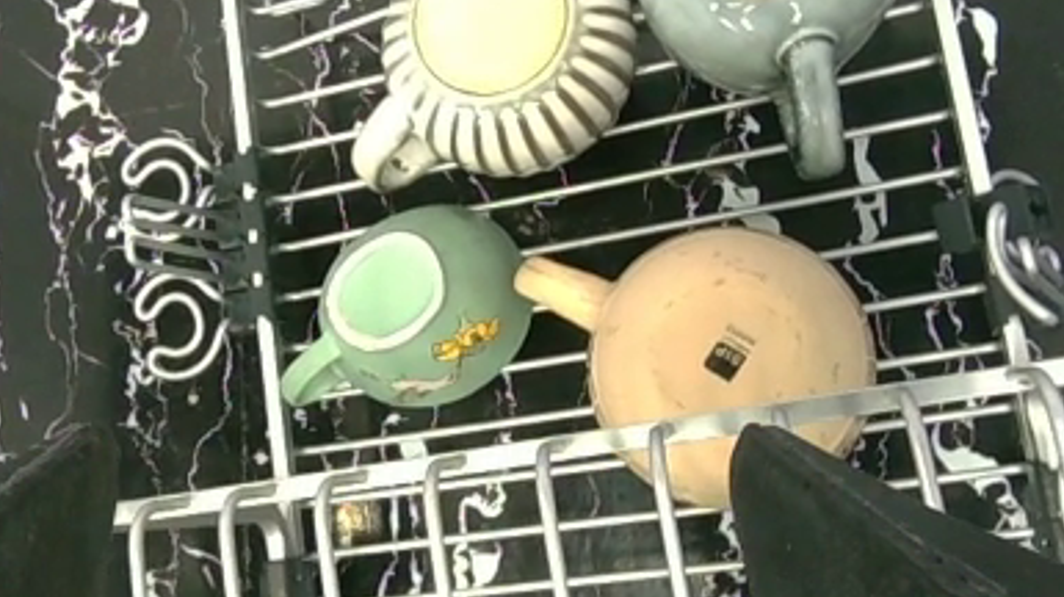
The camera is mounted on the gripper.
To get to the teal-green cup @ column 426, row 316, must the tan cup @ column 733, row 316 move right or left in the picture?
Left.
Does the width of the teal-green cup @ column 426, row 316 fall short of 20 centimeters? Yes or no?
Yes.
